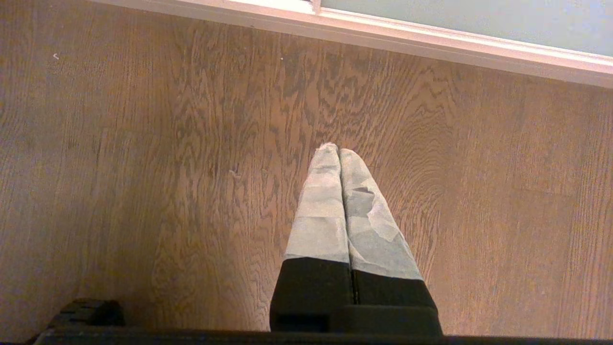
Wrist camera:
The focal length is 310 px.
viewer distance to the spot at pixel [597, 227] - 64.7 cm
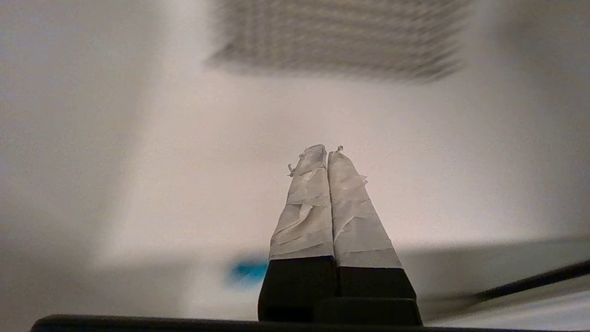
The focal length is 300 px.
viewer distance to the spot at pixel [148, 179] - 41.4 cm
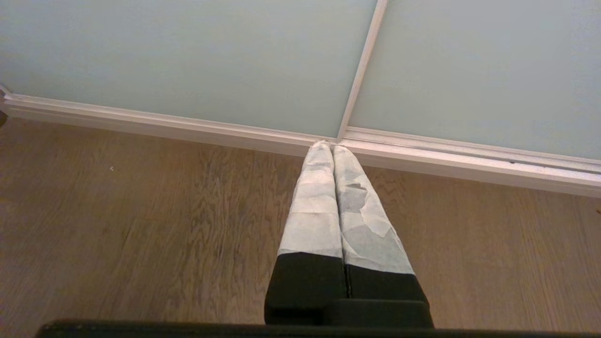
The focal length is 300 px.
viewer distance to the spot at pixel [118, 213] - 72.8 cm
